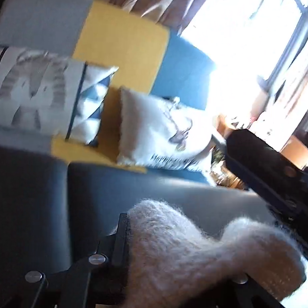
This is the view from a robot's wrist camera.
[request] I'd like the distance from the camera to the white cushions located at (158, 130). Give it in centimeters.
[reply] 79.5 centimeters
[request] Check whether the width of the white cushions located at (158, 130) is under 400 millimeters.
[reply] Yes
